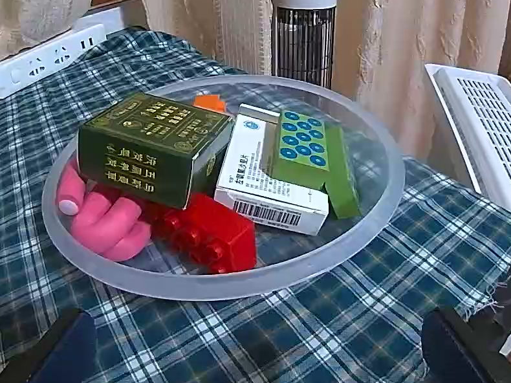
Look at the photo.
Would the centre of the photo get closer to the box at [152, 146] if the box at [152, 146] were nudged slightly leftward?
no

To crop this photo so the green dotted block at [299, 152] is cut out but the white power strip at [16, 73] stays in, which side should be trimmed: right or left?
right

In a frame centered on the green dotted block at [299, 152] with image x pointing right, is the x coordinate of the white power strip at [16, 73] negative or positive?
negative

